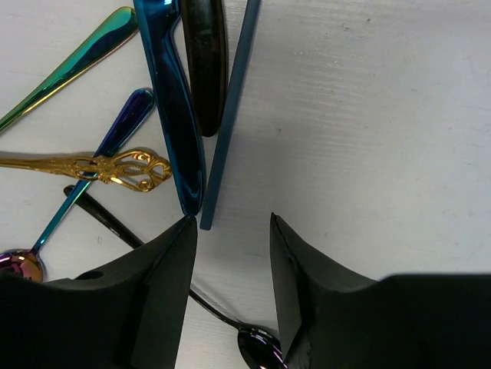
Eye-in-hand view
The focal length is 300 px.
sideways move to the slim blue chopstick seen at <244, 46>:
right by 0.5 centimetres
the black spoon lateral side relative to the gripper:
right
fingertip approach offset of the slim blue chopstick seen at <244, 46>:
4.9 centimetres
